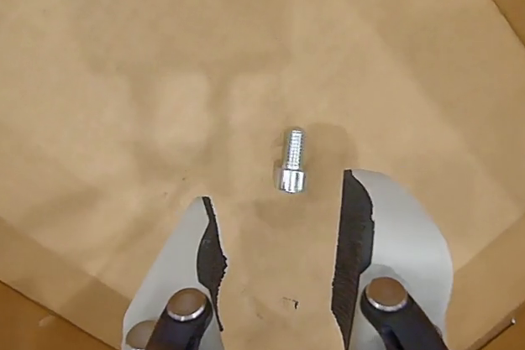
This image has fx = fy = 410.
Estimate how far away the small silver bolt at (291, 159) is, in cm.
14.7
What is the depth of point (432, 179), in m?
0.160
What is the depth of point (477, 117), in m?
0.152
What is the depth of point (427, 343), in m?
0.079
